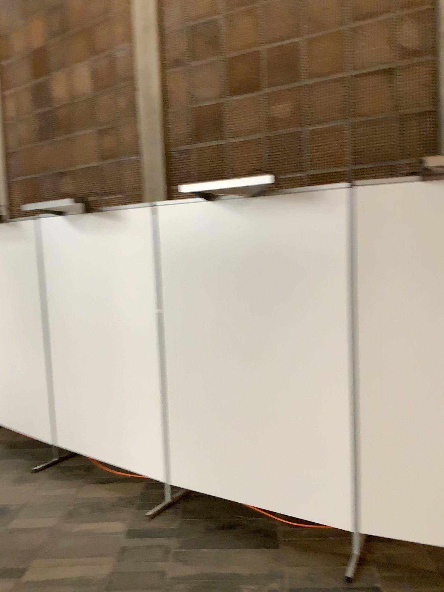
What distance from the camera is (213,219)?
113 inches

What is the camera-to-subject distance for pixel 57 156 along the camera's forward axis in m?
4.02

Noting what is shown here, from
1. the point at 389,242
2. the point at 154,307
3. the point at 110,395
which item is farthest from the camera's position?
the point at 110,395

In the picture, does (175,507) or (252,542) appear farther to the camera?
(175,507)

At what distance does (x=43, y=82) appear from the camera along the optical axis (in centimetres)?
401

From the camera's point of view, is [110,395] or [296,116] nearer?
[296,116]

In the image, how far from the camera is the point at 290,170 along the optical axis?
292 centimetres

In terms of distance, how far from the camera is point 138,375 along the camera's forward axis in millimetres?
3304

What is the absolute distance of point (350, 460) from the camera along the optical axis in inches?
102

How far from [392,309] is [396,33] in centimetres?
144

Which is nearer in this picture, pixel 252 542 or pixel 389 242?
pixel 389 242

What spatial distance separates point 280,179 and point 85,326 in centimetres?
176

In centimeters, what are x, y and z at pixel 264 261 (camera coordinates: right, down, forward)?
(23, -19, 272)

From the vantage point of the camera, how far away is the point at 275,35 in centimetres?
287

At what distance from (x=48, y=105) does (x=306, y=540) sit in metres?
3.69

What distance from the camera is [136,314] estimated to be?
325 centimetres

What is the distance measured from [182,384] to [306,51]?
2.10 meters

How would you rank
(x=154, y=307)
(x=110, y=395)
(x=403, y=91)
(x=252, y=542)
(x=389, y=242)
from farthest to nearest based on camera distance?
(x=110, y=395)
(x=154, y=307)
(x=252, y=542)
(x=403, y=91)
(x=389, y=242)

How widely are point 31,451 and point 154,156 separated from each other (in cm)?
266

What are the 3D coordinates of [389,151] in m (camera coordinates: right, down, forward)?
(0.90, -0.77, 2.64)

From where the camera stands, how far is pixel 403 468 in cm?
250

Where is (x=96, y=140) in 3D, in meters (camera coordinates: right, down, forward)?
(-0.95, -1.18, 3.72)

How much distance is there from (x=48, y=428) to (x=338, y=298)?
2763 mm
